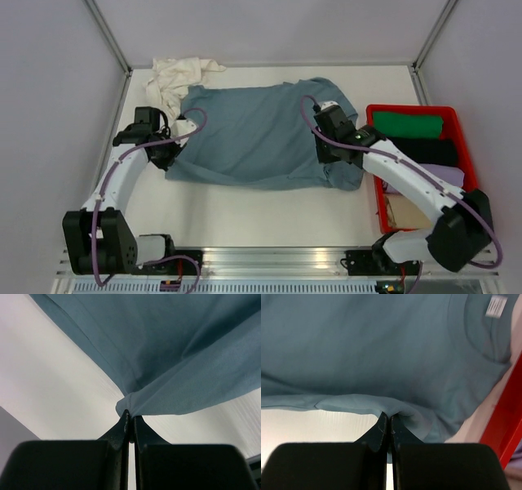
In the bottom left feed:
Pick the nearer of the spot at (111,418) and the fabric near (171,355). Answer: The fabric near (171,355) is the nearer one.
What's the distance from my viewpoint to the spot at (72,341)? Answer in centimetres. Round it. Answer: Its depth is about 22 cm.
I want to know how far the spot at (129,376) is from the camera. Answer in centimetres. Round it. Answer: 23 cm, roughly.
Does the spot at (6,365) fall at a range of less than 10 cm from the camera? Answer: No
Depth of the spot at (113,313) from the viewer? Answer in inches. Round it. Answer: It's roughly 8 in from the lens.
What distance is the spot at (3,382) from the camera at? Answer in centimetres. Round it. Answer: Depth: 27 cm.
